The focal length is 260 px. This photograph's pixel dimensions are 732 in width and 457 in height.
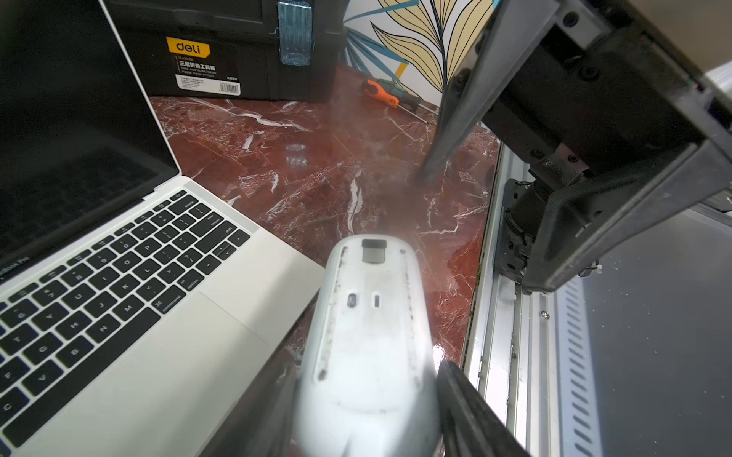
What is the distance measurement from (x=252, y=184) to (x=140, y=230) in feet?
0.401

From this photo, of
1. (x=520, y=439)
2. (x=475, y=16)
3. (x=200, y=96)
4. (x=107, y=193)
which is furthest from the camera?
(x=475, y=16)

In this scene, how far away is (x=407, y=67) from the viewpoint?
61.4 centimetres

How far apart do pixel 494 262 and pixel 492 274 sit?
0.019 m

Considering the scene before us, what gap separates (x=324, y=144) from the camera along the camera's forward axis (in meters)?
0.412

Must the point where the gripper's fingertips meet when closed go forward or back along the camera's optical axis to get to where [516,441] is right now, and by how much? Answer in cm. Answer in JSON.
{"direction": "back", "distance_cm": 3.6}

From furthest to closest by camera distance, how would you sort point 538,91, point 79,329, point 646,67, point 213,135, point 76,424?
1. point 213,135
2. point 79,329
3. point 76,424
4. point 538,91
5. point 646,67

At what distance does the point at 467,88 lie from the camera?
0.108 meters

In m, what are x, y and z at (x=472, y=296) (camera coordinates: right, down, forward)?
(0.128, 0.078, 0.306)

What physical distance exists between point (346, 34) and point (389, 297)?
1.417 ft

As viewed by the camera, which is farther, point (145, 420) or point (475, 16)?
point (475, 16)

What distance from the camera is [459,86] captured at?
0.141m

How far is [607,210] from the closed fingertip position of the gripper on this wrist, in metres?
0.122

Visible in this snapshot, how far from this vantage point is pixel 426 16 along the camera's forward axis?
1.757ft

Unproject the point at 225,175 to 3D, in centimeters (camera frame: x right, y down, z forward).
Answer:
(-18.0, -6.2, 33.1)

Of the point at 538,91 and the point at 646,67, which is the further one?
the point at 538,91

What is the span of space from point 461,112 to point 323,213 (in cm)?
24.3

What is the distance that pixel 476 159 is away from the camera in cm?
48.1

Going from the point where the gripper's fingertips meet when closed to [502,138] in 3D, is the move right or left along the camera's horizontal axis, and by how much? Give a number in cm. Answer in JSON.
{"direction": "right", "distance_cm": 8.4}

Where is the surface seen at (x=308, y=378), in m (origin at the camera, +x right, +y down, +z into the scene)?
(-0.020, 0.049, 0.088)

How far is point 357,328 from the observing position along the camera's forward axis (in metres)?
0.102

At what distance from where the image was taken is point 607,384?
0.268 m

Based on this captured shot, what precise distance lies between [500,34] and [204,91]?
0.449m

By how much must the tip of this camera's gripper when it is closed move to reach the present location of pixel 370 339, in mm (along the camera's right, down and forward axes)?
(2, -10, 3)

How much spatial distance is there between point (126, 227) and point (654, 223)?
38.4 cm

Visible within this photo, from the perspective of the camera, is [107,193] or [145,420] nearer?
[145,420]

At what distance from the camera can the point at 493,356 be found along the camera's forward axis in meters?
0.265
